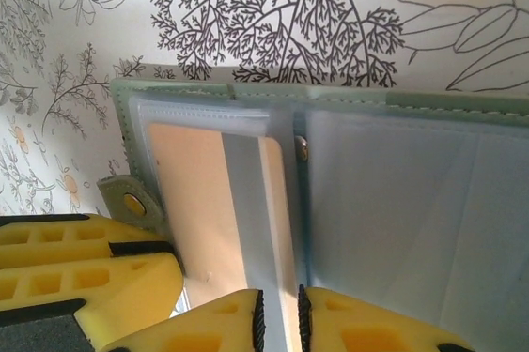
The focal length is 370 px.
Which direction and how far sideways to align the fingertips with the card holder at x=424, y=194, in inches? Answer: Best guess: 1.2 inches right.
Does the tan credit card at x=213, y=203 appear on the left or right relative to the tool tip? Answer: Left.
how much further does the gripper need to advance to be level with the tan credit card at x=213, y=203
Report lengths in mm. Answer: It's 22 millimetres.
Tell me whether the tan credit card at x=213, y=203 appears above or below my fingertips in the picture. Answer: The tan credit card at x=213, y=203 appears above the fingertips in the picture.
